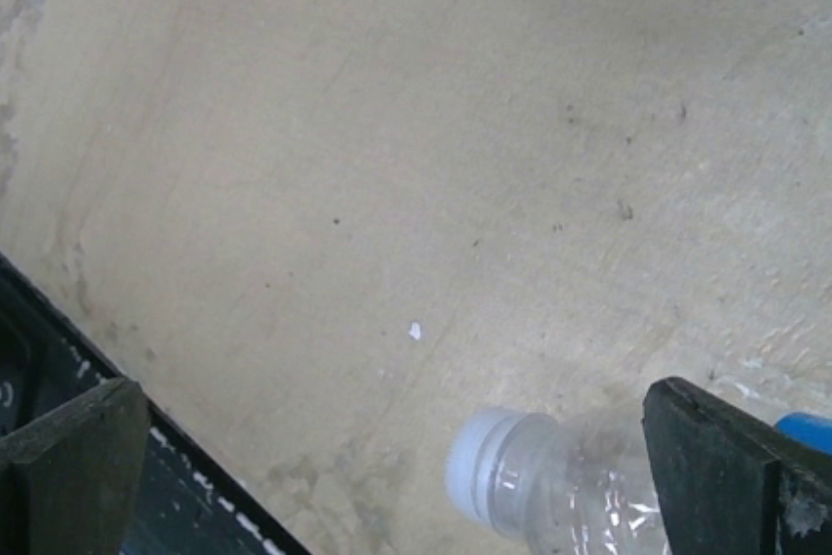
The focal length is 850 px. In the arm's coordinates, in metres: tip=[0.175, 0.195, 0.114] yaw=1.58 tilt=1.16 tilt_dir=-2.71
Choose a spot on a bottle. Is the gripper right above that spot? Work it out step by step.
Bottle: at (549, 483)
Going straight down, the gripper lands at: (665, 389)
Gap right in the image ≈ -0.006 m
Gap up in the image ≈ -0.021 m
Image right, in the arm's axes = (cos(yaw), sin(yaw)) = (cos(1.58), sin(1.58)) = (-0.009, 1.000)
Image up, in the arm's axes = (-sin(yaw), cos(yaw)) = (-1.000, -0.009)
Move = gap right × image right + gap up × image up = -0.006 × (-0.009, 1.000) + (-0.021) × (-1.000, -0.009) = (0.021, -0.006) m
Target = tip + move = (0.175, 0.195) + (0.021, -0.006) = (0.196, 0.189) m
Distance to move = √(0.021² + (-0.006)²) = 0.022 m
Lined up (within 0.02 m)? 0.022 ≥ 0.02, so no
